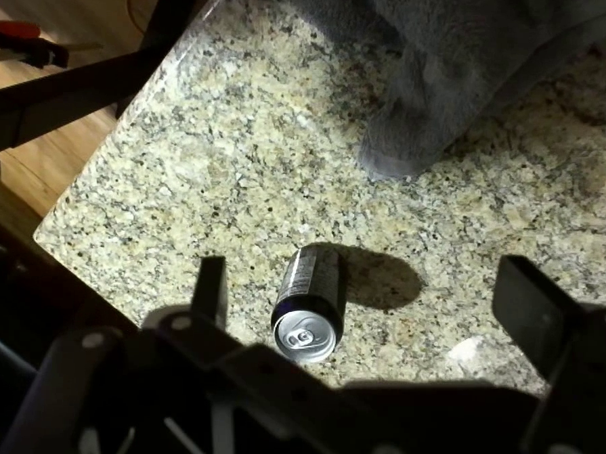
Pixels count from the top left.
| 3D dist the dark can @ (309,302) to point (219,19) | 265 mm |
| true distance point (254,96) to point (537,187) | 276 mm |
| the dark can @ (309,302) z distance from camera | 424 mm |
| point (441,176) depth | 479 mm |
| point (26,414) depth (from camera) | 83 mm |
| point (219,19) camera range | 444 mm |
